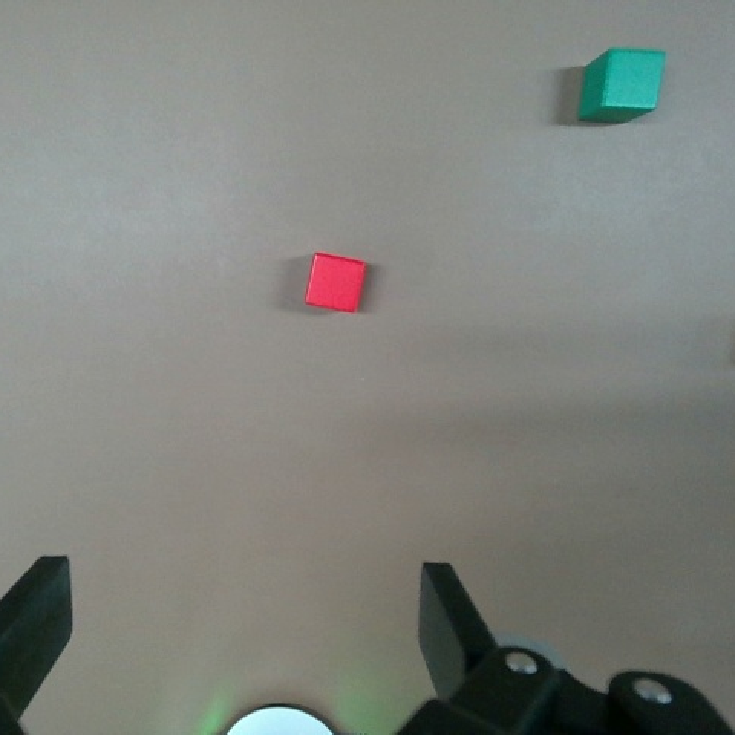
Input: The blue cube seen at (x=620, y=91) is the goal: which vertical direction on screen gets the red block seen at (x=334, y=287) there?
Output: up
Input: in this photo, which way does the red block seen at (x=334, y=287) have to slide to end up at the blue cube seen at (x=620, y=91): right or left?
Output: right
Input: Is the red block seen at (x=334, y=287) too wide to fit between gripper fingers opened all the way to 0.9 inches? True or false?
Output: true
